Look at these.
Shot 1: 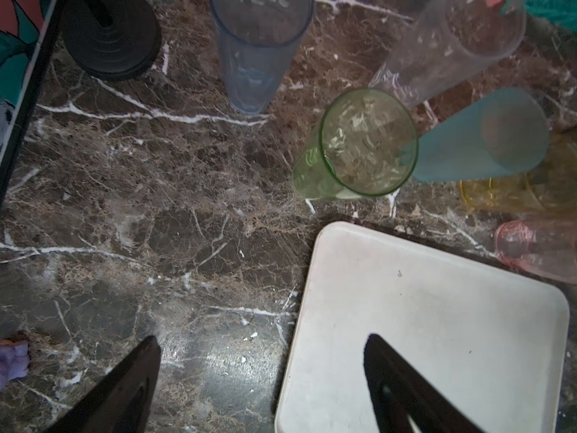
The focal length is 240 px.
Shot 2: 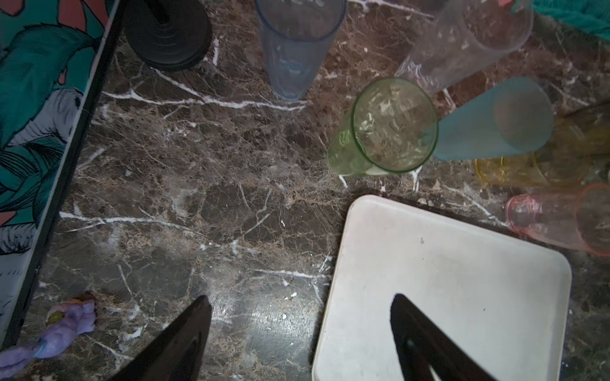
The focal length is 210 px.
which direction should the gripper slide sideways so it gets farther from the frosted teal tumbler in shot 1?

left

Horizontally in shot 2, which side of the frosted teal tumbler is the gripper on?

left

